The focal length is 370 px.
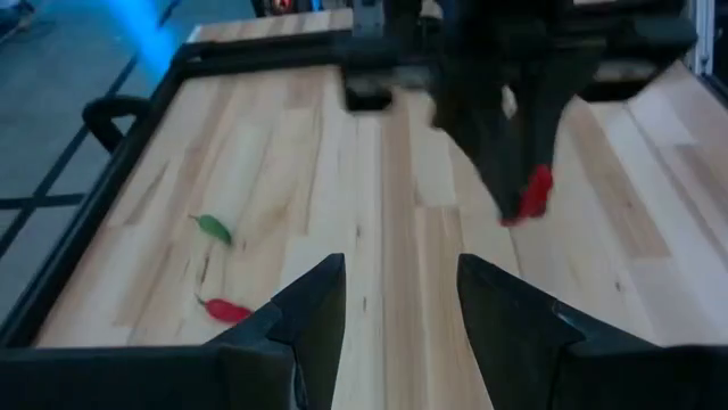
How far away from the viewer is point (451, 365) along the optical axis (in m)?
0.284

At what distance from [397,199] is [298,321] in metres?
0.329

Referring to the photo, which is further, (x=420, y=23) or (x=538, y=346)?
(x=420, y=23)

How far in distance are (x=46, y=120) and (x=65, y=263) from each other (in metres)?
2.407

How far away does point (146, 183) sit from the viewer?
45.1 centimetres

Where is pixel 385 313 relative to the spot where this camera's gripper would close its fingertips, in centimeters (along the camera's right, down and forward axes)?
(0.5, 7.1, 20.6)

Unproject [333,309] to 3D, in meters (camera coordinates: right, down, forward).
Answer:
(-0.008, 0.023, 0.086)

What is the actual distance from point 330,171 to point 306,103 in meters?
0.142

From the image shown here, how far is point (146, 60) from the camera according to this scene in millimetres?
2426

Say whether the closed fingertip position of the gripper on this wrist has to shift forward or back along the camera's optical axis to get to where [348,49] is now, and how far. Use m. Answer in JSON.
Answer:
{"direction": "forward", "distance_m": 0.073}

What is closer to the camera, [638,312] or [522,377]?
[522,377]

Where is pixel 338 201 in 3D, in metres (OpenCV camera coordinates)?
(-0.032, -0.009, 0.399)

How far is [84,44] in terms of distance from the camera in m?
2.680

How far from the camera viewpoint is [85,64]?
8.174 feet

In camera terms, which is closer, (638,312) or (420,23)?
(638,312)

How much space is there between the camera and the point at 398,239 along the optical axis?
1.181 ft

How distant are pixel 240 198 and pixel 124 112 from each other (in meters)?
0.244

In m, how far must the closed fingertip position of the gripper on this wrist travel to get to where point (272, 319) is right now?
0.050

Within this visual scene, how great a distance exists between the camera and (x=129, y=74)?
2.343 metres

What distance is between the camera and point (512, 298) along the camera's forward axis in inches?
2.95

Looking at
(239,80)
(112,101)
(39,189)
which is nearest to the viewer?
(112,101)

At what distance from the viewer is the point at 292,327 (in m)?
0.064

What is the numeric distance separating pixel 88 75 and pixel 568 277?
302.8cm

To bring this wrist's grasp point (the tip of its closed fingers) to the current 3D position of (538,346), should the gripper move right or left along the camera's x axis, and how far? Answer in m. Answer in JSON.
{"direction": "right", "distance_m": 0.019}

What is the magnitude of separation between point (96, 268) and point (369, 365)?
11.94 inches

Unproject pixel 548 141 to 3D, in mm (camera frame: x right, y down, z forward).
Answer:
(91, -34, 184)

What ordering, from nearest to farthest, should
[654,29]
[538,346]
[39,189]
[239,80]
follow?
1. [538,346]
2. [654,29]
3. [239,80]
4. [39,189]
